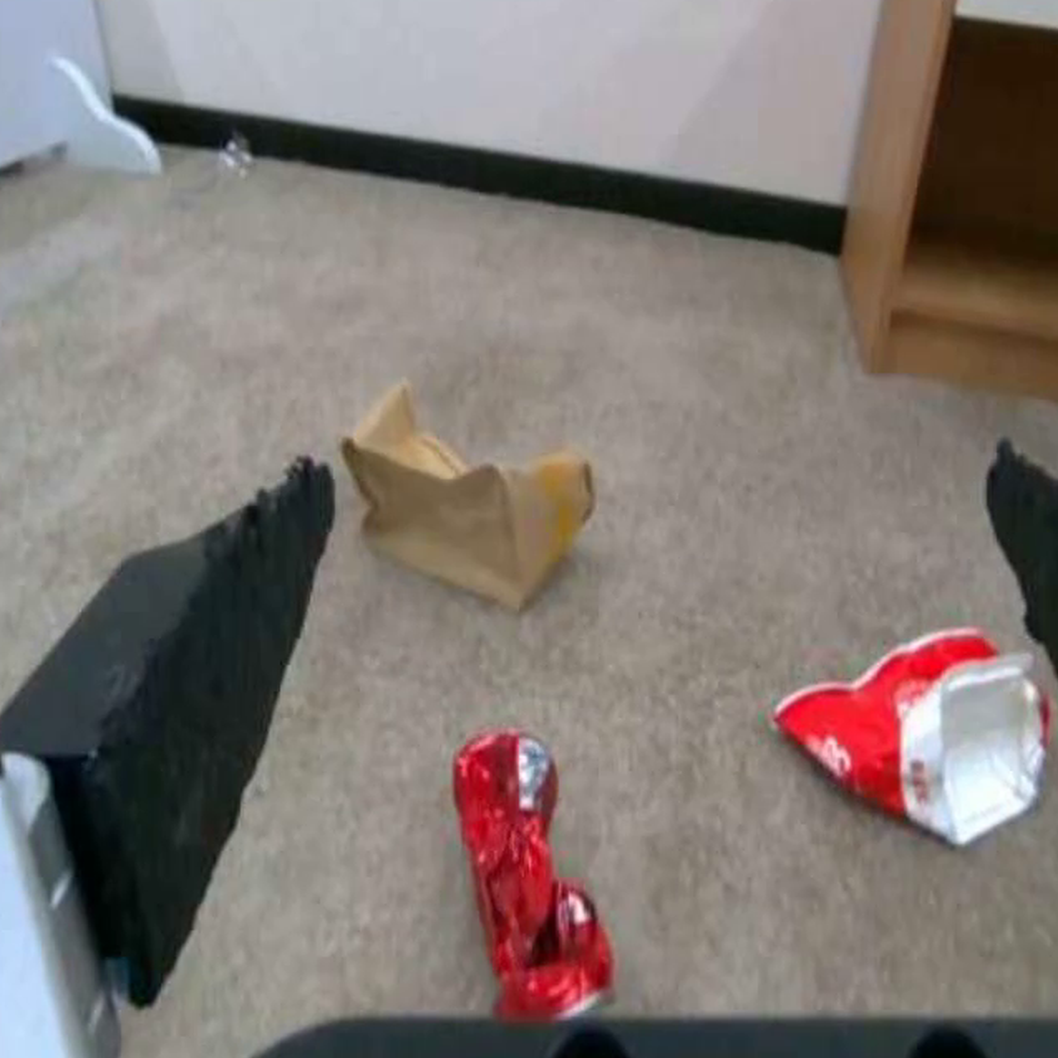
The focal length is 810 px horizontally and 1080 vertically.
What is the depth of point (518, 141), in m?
1.202
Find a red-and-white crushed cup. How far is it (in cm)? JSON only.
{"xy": [931, 733], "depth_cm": 44.4}
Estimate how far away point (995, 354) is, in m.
0.881
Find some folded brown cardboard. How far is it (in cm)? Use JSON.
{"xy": [468, 509], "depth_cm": 54.6}
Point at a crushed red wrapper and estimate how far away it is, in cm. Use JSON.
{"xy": [528, 873], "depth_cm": 37.2}
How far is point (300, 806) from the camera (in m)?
0.449
